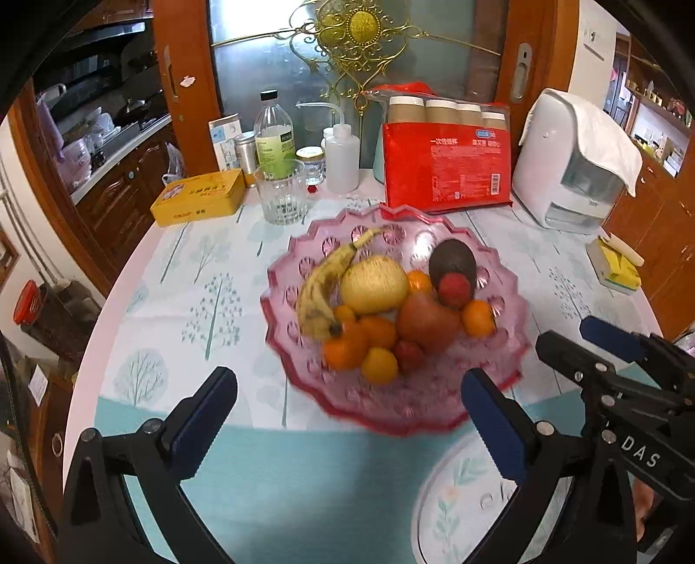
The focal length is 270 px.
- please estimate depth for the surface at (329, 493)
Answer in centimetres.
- 20 cm
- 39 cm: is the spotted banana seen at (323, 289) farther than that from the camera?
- nope
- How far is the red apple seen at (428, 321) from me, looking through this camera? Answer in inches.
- 10 in
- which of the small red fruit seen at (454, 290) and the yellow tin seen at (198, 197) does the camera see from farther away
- the yellow tin
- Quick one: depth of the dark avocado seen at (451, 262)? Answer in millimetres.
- 271 mm
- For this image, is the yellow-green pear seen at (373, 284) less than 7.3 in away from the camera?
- nope
